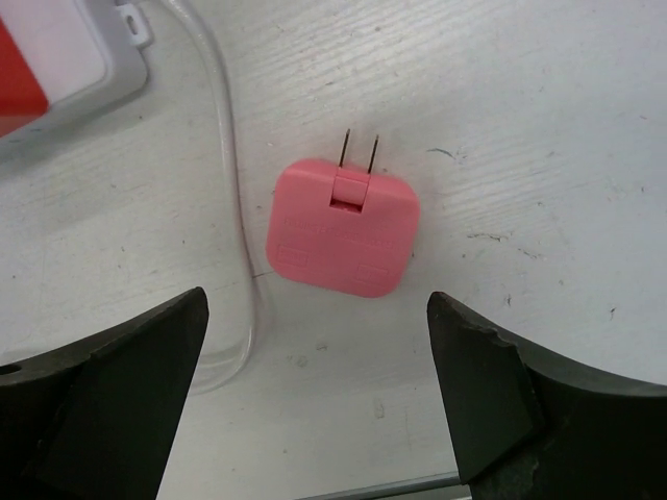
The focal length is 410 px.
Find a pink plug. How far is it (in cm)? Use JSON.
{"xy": [343, 228], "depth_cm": 18.3}
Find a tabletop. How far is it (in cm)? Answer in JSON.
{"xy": [542, 125], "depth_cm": 17.5}
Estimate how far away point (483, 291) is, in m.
0.204
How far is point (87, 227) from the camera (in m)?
0.213
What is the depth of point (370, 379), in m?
0.229
